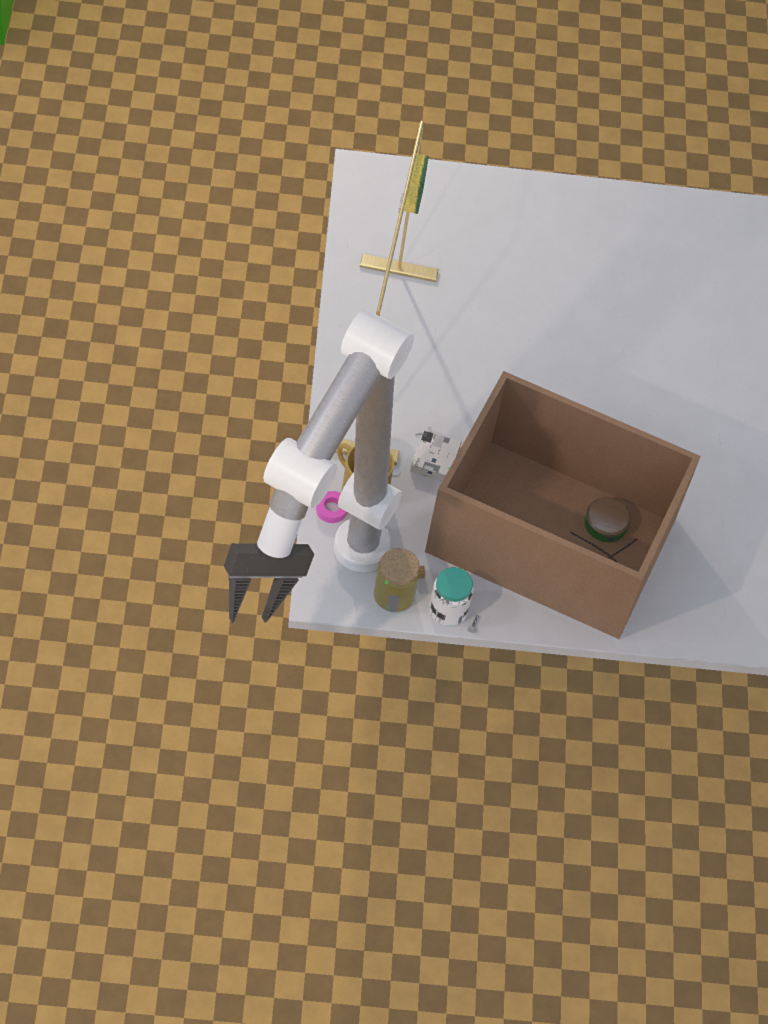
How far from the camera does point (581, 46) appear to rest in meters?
5.893

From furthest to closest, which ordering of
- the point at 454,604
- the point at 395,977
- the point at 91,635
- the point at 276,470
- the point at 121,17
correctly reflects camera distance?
the point at 121,17, the point at 91,635, the point at 395,977, the point at 454,604, the point at 276,470

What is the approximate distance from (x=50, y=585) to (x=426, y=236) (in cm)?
119.5

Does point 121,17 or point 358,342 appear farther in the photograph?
point 121,17

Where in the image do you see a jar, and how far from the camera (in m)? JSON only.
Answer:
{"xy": [396, 580], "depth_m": 3.852}

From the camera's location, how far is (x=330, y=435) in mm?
3334

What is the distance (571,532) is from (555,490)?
0.099 metres

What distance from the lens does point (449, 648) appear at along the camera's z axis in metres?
4.848

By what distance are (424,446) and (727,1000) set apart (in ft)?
4.465

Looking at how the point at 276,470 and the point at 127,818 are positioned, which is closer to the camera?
the point at 276,470

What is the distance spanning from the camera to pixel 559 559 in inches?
151.21

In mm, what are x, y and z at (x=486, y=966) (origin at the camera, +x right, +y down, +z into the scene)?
(214, 950, 4454)

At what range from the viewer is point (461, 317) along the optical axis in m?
4.327

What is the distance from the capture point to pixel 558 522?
4.082m

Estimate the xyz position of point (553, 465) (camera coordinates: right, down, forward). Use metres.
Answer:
(0.329, -0.090, 4.135)

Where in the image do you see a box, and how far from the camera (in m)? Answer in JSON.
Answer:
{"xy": [434, 455], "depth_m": 4.110}

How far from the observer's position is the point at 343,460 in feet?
13.373

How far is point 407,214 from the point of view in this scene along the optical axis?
4223 mm

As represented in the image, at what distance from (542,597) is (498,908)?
2.902ft
